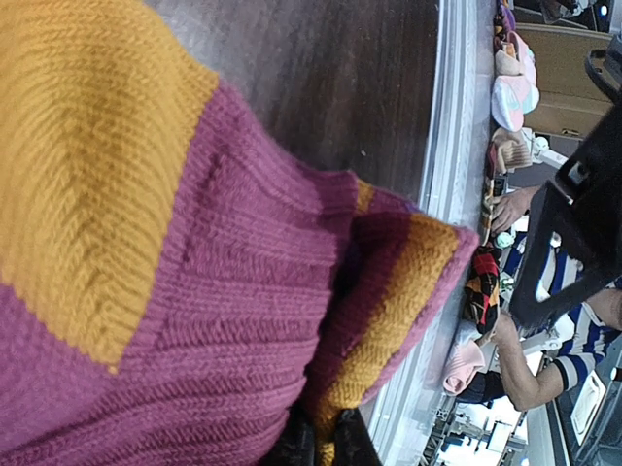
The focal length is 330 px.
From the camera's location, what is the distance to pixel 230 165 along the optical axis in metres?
0.049

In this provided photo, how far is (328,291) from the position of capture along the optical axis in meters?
0.072

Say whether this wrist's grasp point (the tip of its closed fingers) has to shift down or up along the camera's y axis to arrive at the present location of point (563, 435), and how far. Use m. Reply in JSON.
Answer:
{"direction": "down", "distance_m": 1.756}

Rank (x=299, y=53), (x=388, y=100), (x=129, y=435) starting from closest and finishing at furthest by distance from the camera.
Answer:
(x=129, y=435) < (x=299, y=53) < (x=388, y=100)

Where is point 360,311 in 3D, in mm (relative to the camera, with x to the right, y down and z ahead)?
(9, 16, 74)

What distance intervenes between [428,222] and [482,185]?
0.425 m

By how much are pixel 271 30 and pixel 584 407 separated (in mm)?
3555

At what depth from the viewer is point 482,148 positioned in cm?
36.8

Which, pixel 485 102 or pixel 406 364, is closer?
pixel 406 364

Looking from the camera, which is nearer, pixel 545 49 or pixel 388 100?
pixel 388 100

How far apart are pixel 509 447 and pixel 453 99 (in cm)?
379.4

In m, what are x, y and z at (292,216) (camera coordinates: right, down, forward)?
(-0.005, -0.005, 0.064)

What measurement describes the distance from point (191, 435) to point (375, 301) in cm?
4.8

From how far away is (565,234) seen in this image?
0.138 m

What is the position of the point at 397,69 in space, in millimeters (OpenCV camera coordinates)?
(32, -70, 117)

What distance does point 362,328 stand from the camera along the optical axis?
0.073 m

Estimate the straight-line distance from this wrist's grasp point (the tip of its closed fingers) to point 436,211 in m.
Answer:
0.153

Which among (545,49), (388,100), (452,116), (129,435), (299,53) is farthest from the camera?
(545,49)

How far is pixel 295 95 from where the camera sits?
0.070 m

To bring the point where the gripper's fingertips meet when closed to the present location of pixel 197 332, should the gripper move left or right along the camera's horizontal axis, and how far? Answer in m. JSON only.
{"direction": "left", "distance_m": 0.020}

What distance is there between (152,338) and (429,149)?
0.168 meters

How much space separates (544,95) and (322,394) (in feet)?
9.050

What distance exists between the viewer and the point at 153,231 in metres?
0.039

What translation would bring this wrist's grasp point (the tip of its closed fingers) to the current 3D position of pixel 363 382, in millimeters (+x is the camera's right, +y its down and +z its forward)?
(10, -19, -19)

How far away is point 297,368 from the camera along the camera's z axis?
6.7cm

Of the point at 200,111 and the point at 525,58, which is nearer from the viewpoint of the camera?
the point at 200,111

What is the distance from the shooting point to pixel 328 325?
0.249 feet
